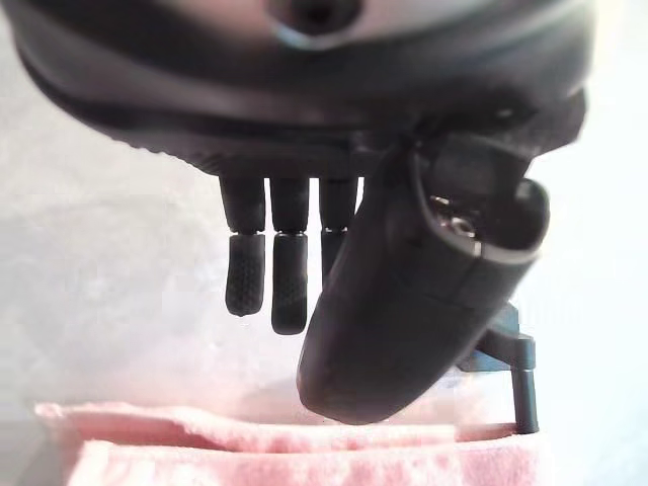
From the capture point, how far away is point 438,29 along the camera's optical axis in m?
0.043

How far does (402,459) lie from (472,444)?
0.049 meters

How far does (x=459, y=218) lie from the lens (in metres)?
0.055

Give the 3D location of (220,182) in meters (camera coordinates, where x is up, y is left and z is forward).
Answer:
(0.030, 0.044, 0.127)

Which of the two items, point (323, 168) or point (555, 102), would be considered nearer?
point (555, 102)

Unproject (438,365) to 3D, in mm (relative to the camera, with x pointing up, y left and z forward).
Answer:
(-23, -23, 63)

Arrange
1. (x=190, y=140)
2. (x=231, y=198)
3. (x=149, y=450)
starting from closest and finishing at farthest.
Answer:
(x=190, y=140) < (x=231, y=198) < (x=149, y=450)

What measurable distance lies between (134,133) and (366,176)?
5.1 cm

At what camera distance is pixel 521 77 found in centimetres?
4.8

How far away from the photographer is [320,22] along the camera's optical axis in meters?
0.042

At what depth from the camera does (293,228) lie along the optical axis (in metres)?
0.144

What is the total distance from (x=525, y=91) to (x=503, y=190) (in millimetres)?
16

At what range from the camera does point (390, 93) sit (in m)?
0.049

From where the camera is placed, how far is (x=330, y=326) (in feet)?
0.234

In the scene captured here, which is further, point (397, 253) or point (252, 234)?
point (252, 234)

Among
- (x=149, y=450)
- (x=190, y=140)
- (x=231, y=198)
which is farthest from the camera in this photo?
(x=149, y=450)

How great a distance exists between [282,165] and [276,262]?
67 mm

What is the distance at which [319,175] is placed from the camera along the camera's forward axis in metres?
0.091

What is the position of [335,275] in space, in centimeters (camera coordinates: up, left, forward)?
(-0.5, -0.2, 7.2)

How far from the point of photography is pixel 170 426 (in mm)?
220

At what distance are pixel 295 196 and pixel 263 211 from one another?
0.052 ft

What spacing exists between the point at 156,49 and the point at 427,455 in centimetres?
25.6

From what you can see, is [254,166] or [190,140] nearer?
[190,140]
